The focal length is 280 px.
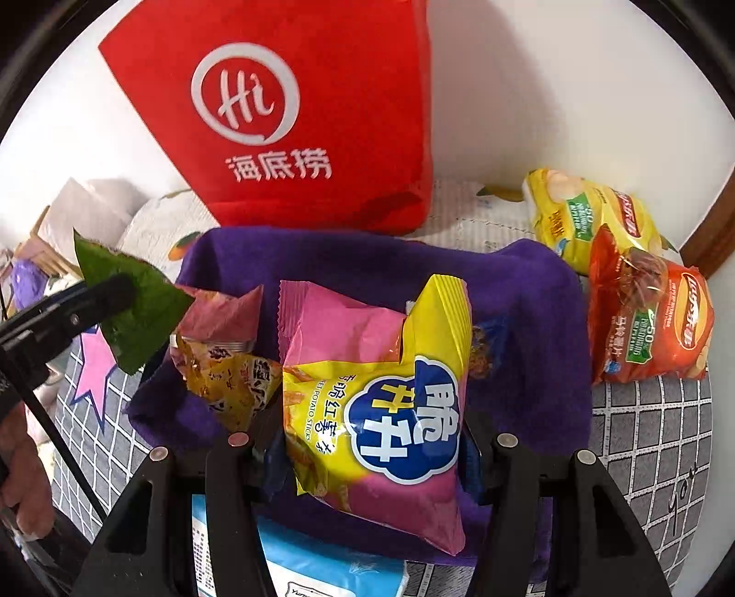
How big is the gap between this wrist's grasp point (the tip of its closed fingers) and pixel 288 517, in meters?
0.11

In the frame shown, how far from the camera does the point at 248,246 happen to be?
0.23m

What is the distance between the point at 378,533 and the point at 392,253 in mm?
197

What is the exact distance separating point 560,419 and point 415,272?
0.15 m

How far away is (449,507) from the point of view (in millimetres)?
73

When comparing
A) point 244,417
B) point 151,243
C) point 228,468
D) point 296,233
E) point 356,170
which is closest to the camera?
point 228,468

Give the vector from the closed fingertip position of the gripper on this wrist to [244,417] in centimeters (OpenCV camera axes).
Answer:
(-8.3, 3.0, 2.9)

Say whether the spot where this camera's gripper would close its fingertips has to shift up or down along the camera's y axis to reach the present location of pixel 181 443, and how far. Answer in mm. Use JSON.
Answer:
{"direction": "down", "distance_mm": 73}

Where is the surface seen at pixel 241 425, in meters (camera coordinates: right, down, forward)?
(-0.086, 0.075, 0.161)

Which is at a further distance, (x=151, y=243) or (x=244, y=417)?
(x=151, y=243)

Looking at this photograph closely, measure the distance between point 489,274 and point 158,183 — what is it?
20.30 inches

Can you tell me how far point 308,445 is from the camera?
0.248ft

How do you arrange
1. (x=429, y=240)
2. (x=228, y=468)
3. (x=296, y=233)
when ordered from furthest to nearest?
(x=429, y=240), (x=296, y=233), (x=228, y=468)

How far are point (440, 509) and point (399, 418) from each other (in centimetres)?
3.6

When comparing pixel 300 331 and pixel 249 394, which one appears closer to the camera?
pixel 300 331

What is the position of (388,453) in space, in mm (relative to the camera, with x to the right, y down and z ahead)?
(4, 38, 70)

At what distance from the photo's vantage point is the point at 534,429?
0.496ft

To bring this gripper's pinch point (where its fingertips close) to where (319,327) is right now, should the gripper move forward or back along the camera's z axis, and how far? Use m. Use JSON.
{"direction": "back", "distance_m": 0.020}

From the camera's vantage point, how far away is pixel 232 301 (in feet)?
0.64

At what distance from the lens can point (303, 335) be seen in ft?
0.35

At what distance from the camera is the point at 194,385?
12.7cm

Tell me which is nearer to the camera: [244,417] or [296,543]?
[296,543]

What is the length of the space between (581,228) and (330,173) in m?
0.20

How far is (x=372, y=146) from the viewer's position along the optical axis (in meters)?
0.16

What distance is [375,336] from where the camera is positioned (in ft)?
0.35

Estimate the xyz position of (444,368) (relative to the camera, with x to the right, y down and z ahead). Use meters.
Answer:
(0.023, 0.018, 0.087)
